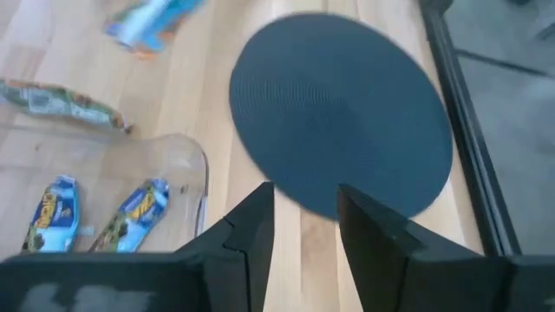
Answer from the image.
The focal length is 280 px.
the point at x=445, y=125 depth value:
49 centimeters.
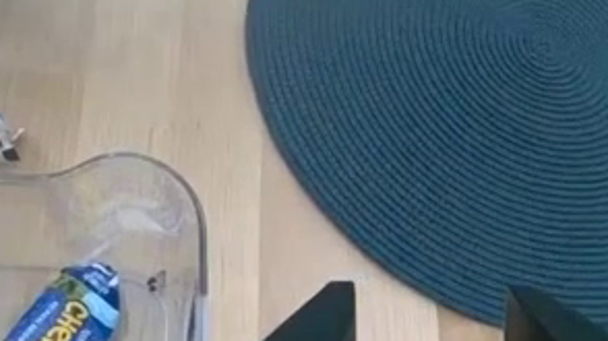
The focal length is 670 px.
the point at x=491, y=311 depth value:
35 centimeters.
